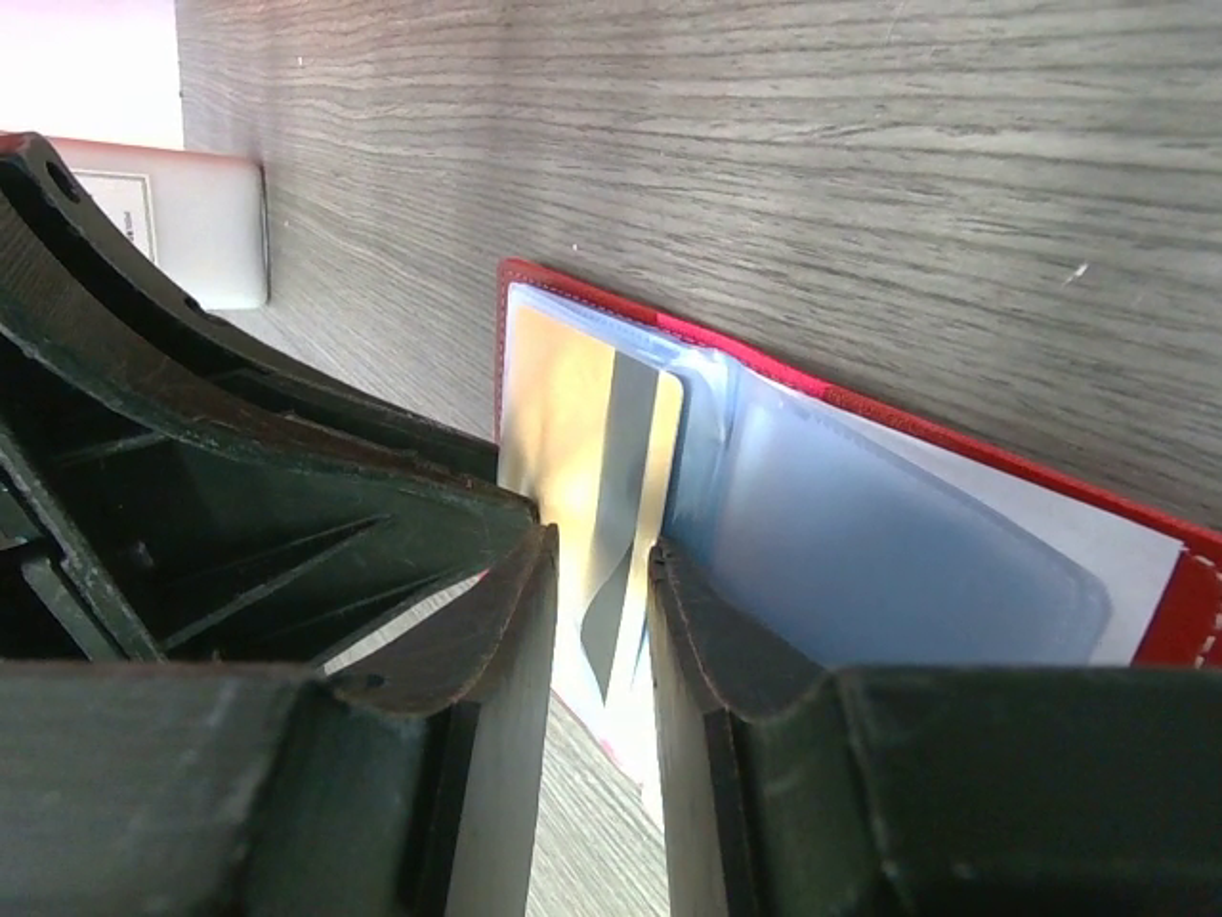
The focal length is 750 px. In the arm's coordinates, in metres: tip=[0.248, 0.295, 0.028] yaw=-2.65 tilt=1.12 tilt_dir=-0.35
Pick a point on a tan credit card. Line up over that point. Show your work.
Tan credit card: pixel (592, 415)
Where the gripper would land: (628, 542)
Gap right in the picture ≈ -0.010 m
Gap up in the picture ≈ 0.026 m
Picture right, in the arm's axes = (cos(yaw), sin(yaw)) = (cos(-2.65), sin(-2.65)) = (-0.882, -0.472)
Picture up, in the arm's axes = (-sin(yaw), cos(yaw)) = (0.472, -0.882)
Move = gap right × picture right + gap up × picture up = -0.010 × (-0.882, -0.472) + 0.026 × (0.472, -0.882) = (0.021, -0.018) m
Target = tip + move = (0.248, 0.295) + (0.021, -0.018) = (0.269, 0.277) m
Distance to move = √(0.021² + (-0.018)²) = 0.028 m
Already lined up (within 0.02 m)? 0.028 ≥ 0.02, so no
